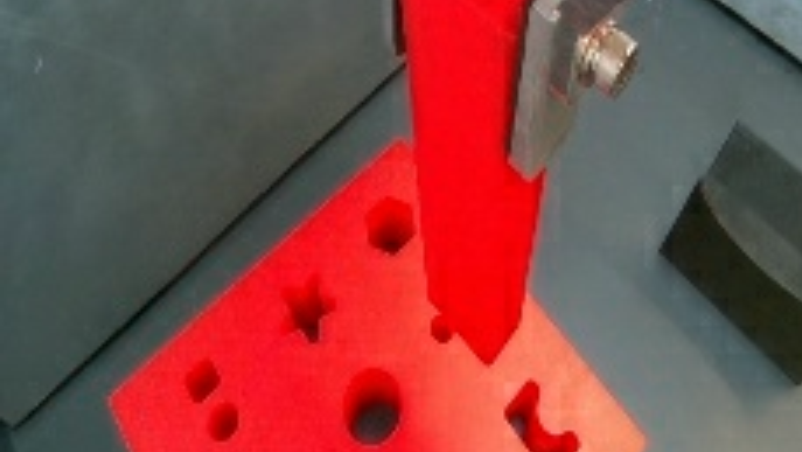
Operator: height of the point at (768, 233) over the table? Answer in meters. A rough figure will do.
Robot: 0.00m.
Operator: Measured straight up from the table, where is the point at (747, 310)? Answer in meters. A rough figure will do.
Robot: 0.02m.
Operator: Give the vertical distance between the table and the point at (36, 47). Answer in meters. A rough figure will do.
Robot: 0.11m.
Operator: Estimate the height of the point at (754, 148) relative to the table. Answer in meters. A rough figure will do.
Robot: 0.03m.
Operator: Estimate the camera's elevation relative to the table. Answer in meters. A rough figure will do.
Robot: 0.38m.
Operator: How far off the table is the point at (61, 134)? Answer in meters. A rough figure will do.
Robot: 0.08m.
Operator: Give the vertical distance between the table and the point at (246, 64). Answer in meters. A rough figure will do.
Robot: 0.05m.
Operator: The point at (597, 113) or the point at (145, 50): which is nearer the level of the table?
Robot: The point at (597, 113).
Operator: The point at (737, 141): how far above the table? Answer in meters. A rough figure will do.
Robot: 0.03m.
